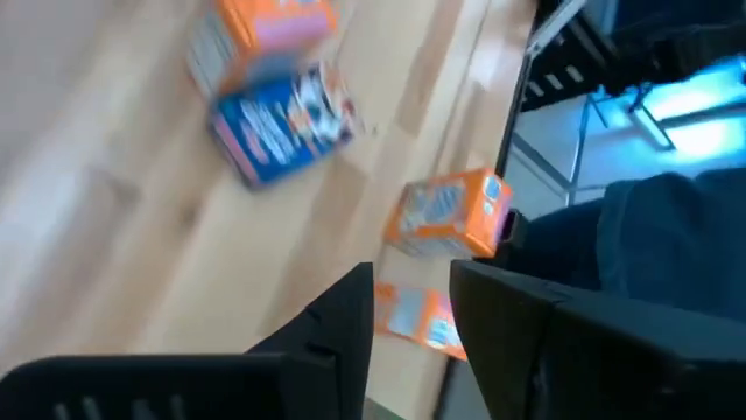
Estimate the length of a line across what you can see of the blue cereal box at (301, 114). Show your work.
True size ~ 12.1 cm
Endpoints: (224, 150), (347, 94)
Size in the image = sqrt((347 - 224)**2 + (150 - 94)**2) = 135 px
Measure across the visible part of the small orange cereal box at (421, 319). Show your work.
True size ~ 4.2 cm
Endpoints: (414, 341), (431, 289)
Size in the image = sqrt((431 - 414)**2 + (341 - 289)**2) = 55 px
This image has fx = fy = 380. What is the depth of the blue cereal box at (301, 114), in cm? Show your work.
Distance from the camera = focal length * true size / size in the image = 380 * 12.1 / 135 = 34.1 cm
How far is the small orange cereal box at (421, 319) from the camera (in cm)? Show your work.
Distance from the camera = focal length * true size / size in the image = 380 * 4.2 / 55 = 29.0 cm
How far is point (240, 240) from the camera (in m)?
0.331
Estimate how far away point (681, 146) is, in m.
2.503
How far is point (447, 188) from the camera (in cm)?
38.0
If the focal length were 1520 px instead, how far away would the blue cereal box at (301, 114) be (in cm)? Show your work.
Distance from the camera = focal length * true size / size in the image = 1520 * 12.1 / 135 = 136.2 cm
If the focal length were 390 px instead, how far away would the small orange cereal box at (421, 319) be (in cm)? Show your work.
Distance from the camera = focal length * true size / size in the image = 390 * 4.2 / 55 = 29.8 cm
